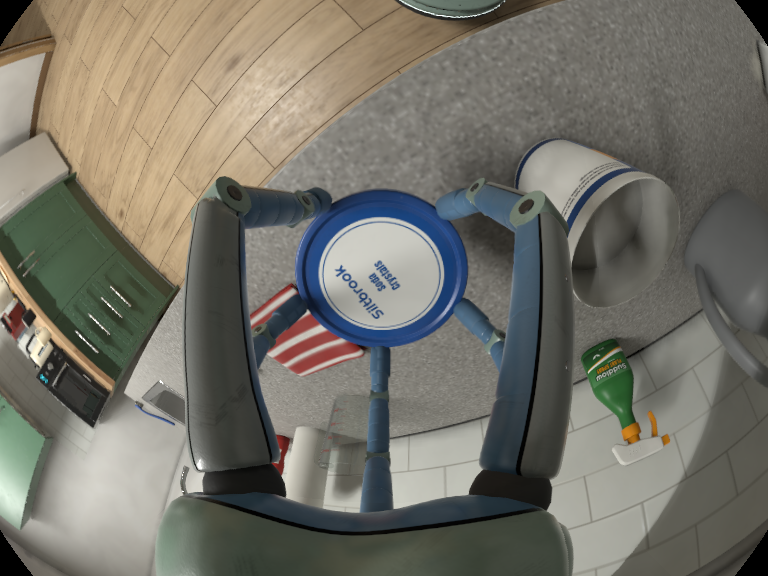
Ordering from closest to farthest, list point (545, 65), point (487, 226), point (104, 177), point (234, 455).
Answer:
1. point (234, 455)
2. point (545, 65)
3. point (487, 226)
4. point (104, 177)

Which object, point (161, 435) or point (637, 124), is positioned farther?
point (161, 435)

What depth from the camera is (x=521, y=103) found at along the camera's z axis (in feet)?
0.58

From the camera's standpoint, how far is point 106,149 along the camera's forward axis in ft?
2.99

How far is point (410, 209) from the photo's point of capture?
5.85 inches

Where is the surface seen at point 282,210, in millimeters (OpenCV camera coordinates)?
(-36, -28, 91)

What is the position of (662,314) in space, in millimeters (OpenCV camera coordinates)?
(531, 51, 326)

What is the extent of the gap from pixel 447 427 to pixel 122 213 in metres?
2.23

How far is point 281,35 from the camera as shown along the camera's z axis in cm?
70.0

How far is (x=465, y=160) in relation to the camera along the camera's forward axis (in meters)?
0.22

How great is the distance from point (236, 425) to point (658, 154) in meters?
0.40

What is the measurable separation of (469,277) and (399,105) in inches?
7.84

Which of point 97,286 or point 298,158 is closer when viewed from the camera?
point 298,158

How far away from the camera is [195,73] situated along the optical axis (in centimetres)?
75.5

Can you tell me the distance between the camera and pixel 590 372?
363mm

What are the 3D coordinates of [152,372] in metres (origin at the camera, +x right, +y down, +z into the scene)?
(-0.713, 0.260, 0.602)

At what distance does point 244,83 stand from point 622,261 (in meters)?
1.33

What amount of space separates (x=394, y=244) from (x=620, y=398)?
44.6cm

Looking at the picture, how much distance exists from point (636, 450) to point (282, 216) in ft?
1.68

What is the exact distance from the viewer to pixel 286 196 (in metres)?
0.10

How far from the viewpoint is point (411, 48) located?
0.75 metres

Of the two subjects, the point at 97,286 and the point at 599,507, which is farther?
the point at 97,286

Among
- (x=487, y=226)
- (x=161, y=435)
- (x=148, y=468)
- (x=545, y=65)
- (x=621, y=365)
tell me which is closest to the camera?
(x=545, y=65)
